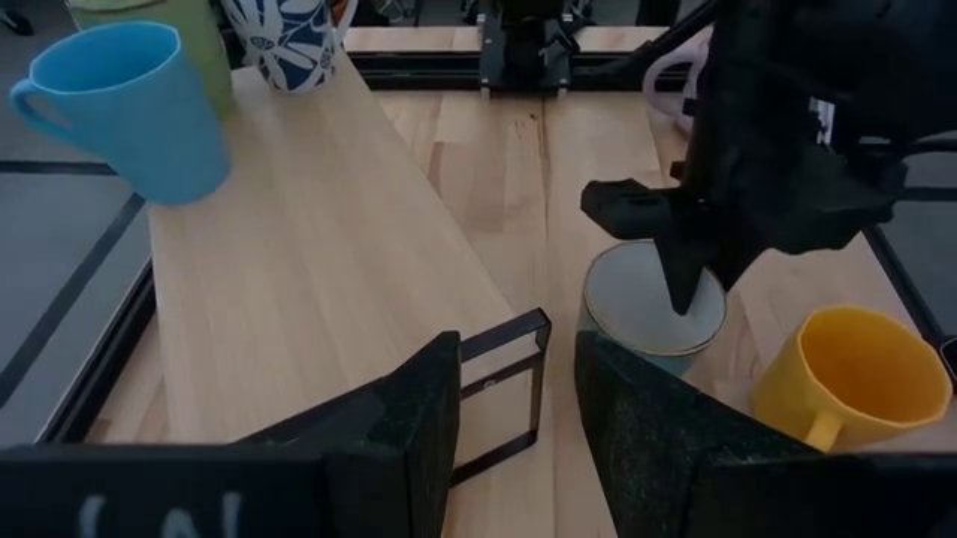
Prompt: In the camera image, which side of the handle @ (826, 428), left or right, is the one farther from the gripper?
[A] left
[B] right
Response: B

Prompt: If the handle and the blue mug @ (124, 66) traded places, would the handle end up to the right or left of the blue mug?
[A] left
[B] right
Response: A

